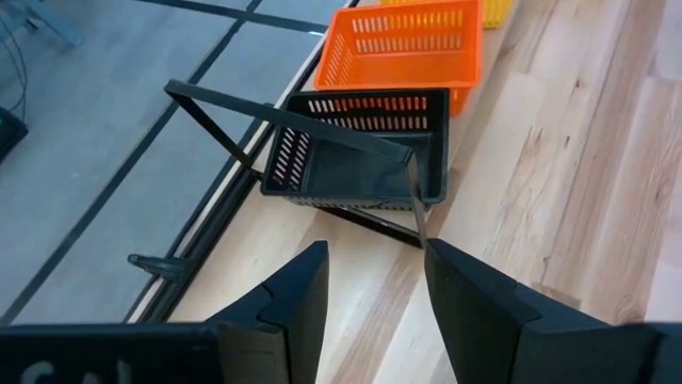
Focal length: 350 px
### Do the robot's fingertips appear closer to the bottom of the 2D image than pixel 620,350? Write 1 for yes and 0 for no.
0

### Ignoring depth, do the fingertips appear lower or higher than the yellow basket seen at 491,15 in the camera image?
lower

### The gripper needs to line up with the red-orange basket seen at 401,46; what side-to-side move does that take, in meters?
right 0.055 meters

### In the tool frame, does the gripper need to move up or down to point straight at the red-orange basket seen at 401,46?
up

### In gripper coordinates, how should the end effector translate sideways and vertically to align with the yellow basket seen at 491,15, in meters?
right 0.172 meters, up 0.121 meters

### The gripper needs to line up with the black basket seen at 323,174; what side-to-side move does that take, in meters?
left 0.033 meters

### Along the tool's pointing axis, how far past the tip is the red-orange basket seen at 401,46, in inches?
13.4 inches

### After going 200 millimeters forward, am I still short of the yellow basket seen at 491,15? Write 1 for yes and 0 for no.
1

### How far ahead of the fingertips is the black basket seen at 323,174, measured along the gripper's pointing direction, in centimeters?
25.4 centimeters

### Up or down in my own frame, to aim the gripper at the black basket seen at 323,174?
down

